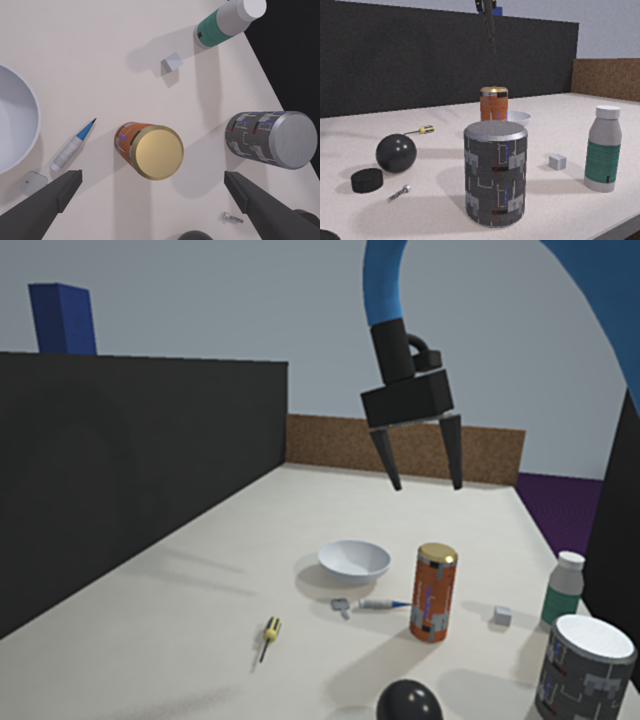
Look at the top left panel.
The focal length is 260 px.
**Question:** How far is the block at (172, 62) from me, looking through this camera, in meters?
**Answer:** About 0.363 m from the camera.

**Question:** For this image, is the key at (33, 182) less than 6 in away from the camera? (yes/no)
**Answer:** No.

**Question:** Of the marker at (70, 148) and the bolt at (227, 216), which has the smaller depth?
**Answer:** That's the marker.

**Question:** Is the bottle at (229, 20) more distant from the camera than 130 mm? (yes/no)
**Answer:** Yes.

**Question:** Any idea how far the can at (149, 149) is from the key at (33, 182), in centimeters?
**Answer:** My estimate is 18.5 cm.

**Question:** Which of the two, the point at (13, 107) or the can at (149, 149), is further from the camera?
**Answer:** The point at (13, 107) is deeper.

